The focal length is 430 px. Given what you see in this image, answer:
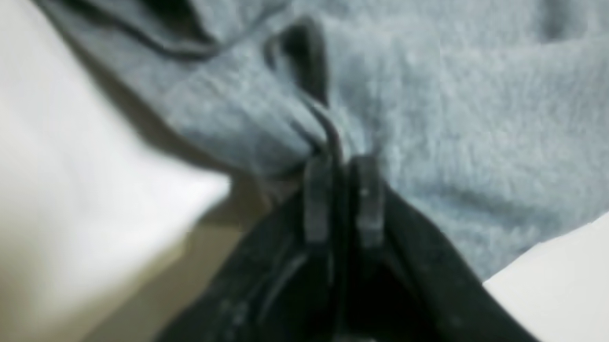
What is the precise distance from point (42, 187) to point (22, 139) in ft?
0.046

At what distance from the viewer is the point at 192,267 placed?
0.135m

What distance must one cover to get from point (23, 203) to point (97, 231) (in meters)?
0.020

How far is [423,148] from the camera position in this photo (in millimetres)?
146

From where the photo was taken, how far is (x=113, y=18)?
4.98 inches

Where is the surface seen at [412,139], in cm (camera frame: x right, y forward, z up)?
(3.7, 14.5, 1.1)

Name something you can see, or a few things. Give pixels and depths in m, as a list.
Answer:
- large heather-grey cotton t-shirt [505, 95]: 0.162 m

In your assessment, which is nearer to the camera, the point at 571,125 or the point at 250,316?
the point at 250,316

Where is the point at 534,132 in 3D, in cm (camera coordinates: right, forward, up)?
(9.4, 16.8, 1.6)

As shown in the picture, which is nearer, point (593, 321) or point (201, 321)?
point (201, 321)

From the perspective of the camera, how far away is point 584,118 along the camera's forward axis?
0.585ft

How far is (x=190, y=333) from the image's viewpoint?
6.5cm

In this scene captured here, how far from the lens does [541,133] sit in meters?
0.170

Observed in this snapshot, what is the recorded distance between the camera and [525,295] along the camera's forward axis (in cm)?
18.0

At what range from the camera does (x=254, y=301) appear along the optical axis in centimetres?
7.2

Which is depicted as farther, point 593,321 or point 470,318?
point 593,321

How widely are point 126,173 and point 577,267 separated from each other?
0.661 ft
